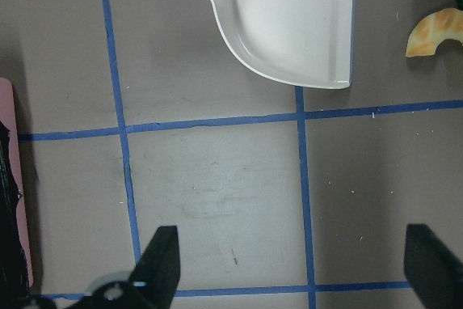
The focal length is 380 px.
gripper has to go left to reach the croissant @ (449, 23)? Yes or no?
No.
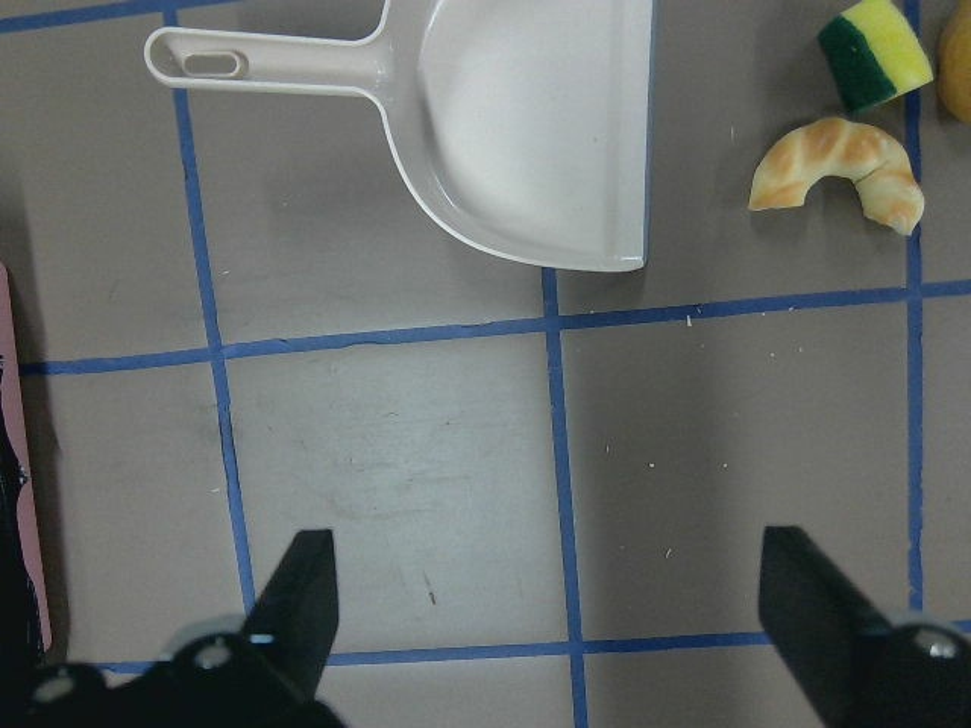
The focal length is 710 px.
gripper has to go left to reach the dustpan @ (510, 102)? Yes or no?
Yes.
